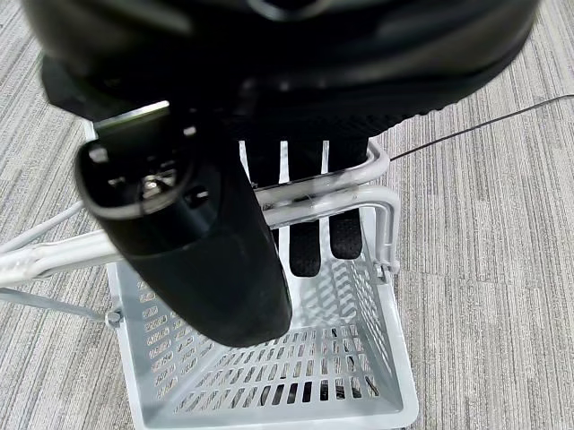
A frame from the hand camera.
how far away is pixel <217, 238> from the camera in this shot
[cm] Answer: 6.3
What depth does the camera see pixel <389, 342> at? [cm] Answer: 22.7
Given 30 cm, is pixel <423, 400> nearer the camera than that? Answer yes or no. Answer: No.
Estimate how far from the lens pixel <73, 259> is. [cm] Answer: 13.2
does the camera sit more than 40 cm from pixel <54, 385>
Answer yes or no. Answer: Yes.
